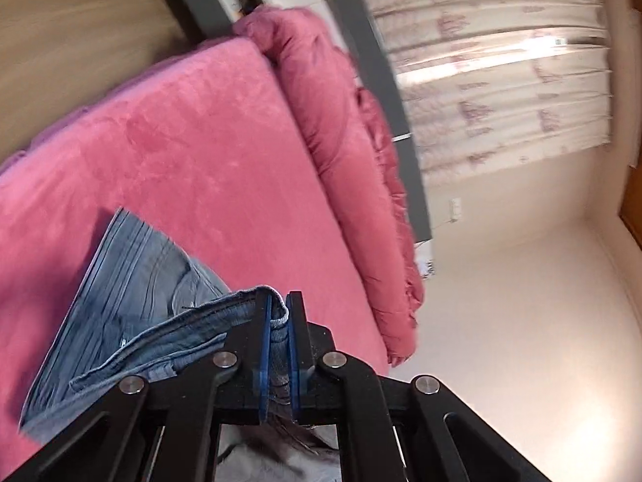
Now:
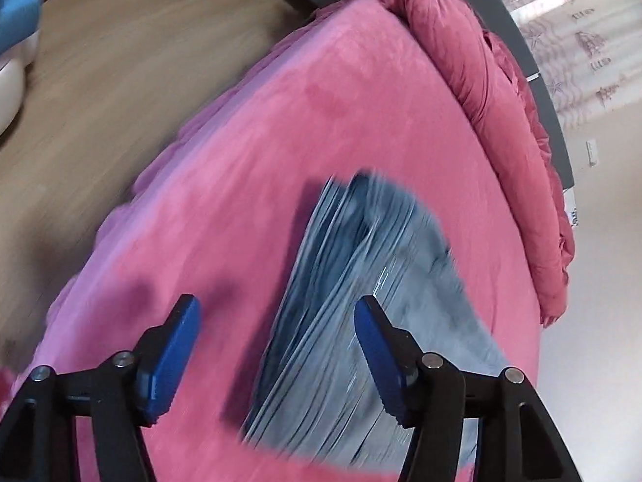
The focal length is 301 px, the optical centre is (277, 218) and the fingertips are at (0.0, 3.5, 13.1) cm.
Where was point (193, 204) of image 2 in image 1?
[0, 211]
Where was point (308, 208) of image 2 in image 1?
[100, 230]
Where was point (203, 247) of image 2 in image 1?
[2, 250]
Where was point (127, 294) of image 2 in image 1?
out of view
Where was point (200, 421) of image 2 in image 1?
out of view
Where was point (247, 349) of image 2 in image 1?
[29, 346]
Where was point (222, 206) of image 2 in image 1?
[22, 217]
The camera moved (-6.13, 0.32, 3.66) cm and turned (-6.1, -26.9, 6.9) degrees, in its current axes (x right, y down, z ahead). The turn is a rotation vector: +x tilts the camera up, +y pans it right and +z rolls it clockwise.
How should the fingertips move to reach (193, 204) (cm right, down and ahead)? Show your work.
In image 1: (0, 211)
Lens distortion: too large to triangulate
Estimated depth: about 19.6 cm
Right of the camera: about -5.6 cm
Down from the camera: about -1.0 cm
Offset = (right, down, depth) - fingertips = (-5.6, -1.0, 19.6) - (0.0, 3.5, 13.1) = (-5.6, -4.5, 6.5) cm
Between the fingers? no
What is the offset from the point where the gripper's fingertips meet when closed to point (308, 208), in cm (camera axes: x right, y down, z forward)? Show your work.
In image 1: (100, 230)
Lens distortion: too large to triangulate
Estimated depth: about 24.6 cm
Right of the camera = (x - centre x) * depth / focal length = (308 - 277) * 24.6 / 301 = 2.5 cm
Down from the camera = (y - centre y) * depth / focal length = (208 - 218) * 24.6 / 301 = -0.8 cm
Offset = (right, down, depth) - fingertips = (2.5, -0.8, 24.6) - (0.0, 3.5, 13.1) = (2.5, -4.3, 11.5) cm
Between the fingers? no
